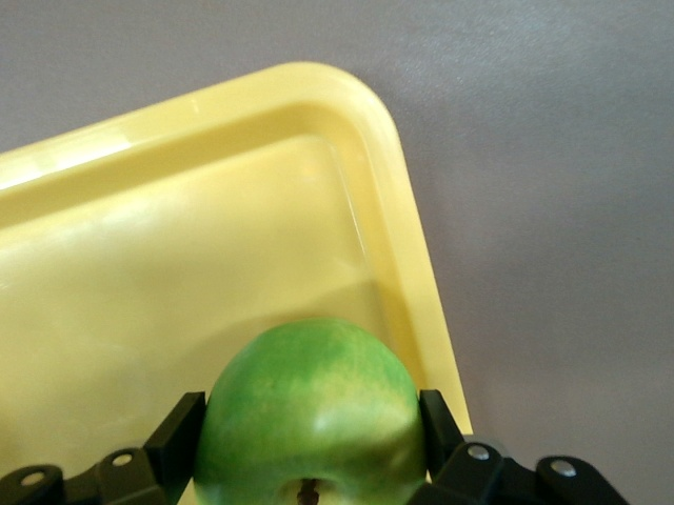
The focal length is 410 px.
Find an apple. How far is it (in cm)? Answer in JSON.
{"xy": [312, 420], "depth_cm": 11.8}
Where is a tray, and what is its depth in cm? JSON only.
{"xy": [221, 213], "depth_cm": 18.2}
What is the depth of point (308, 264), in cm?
18.9
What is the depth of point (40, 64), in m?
0.170
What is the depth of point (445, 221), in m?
0.191
